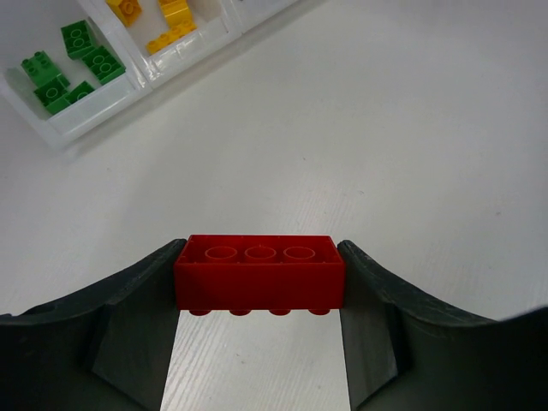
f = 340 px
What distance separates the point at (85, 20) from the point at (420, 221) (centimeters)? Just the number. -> 45
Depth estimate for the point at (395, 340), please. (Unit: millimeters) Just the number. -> 73
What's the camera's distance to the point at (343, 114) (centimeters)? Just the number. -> 37
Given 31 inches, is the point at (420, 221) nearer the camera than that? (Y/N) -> Y
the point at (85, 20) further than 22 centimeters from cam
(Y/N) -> Y
